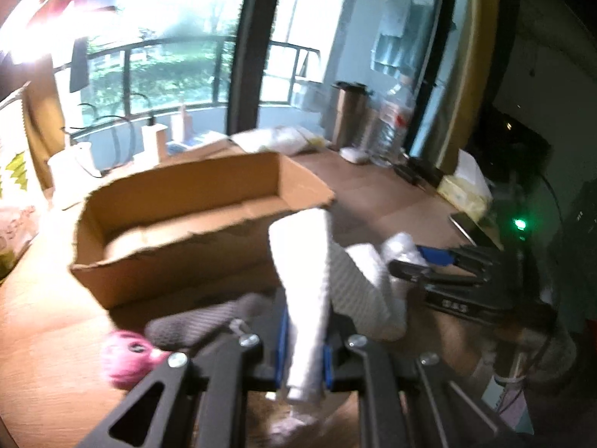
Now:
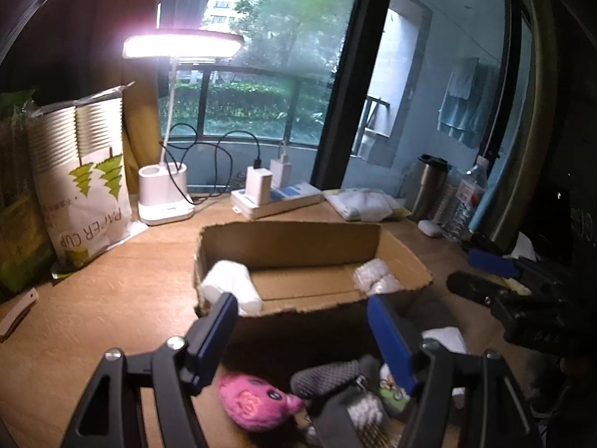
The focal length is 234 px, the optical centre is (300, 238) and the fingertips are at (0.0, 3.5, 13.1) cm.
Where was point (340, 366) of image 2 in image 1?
[211, 310]
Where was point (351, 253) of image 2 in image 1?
[250, 187]
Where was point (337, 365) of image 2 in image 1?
[208, 308]
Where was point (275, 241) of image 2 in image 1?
[165, 190]
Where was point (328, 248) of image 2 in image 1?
[218, 186]
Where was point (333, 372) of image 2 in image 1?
[202, 317]
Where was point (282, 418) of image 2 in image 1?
[141, 373]
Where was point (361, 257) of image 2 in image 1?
[262, 190]
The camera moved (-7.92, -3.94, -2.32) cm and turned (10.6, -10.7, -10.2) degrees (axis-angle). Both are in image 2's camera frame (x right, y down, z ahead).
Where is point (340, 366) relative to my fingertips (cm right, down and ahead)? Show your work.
Same point in image 1: (211, 310)
Lens distortion: too large to triangulate
Depth ≈ 17.6 cm
Right of the camera ≈ 3.4 cm
Down from the camera ≈ 11.0 cm
From the fingertips = (right, down, depth) − fingertips = (3.4, 11.0, 17.6) − (0.0, 3.5, 13.1) = (3.4, 7.5, 4.5) cm
Between the fingers? no
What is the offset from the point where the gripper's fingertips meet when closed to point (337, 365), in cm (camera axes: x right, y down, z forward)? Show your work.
Same point in image 1: (208, 308)
Lens distortion: too large to triangulate
Depth ≈ 18.0 cm
Right of the camera ≈ 3.2 cm
Down from the camera ≈ 11.0 cm
From the fingertips = (right, down, depth) − fingertips = (3.2, 11.0, 18.0) − (0.0, 3.5, 13.1) = (3.2, 7.5, 4.9) cm
Between the fingers? no
